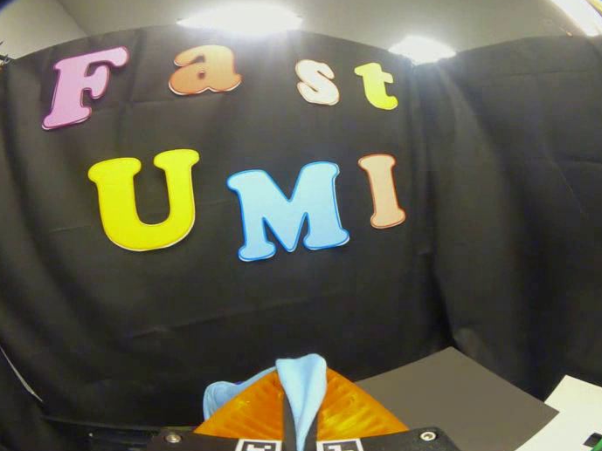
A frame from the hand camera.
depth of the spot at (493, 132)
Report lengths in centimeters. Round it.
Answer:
87 centimeters
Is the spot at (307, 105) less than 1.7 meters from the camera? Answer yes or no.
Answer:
yes
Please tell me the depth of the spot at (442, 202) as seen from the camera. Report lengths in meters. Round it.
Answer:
1.06 meters
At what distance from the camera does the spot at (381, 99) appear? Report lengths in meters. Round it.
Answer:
1.06 meters
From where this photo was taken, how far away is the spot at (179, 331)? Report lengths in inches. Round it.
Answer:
30 inches
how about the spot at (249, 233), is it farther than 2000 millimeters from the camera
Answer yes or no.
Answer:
no
